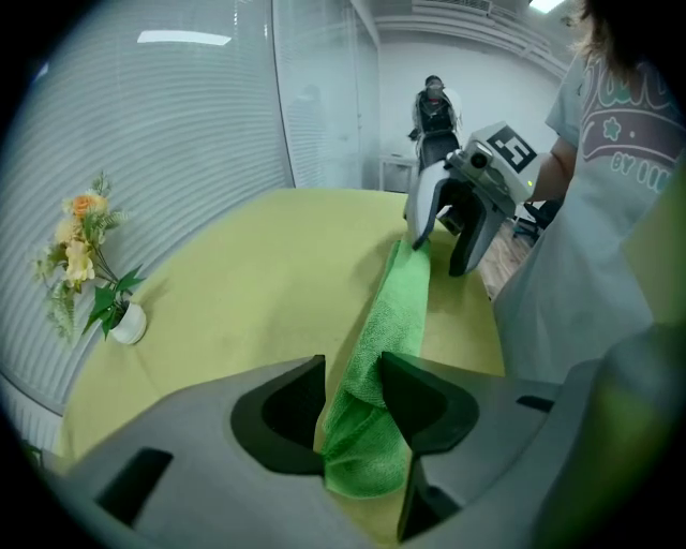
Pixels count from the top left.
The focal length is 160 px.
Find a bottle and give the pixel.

Bottle not visible.

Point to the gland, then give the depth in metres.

No gland in this image.

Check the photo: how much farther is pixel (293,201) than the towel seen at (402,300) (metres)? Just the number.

0.30

